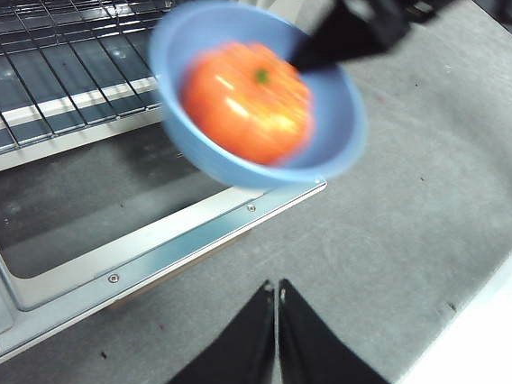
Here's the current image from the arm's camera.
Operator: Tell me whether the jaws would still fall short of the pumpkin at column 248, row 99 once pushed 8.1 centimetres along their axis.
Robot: yes
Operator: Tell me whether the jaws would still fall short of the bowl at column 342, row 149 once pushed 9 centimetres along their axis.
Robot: yes
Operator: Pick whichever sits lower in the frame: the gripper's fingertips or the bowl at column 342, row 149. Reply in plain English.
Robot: The gripper's fingertips are lower in the frame.
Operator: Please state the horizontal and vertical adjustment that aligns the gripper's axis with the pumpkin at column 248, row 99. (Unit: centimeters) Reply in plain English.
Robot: Needs 1.9 centimetres to the left and 3.8 centimetres up to point at the pumpkin at column 248, row 99.
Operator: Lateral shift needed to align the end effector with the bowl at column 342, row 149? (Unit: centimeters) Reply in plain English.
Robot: About 4.2 centimetres to the right, I think.
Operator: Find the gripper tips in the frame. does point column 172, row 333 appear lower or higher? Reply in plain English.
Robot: In the frame, point column 172, row 333 appears lower than the gripper tips.
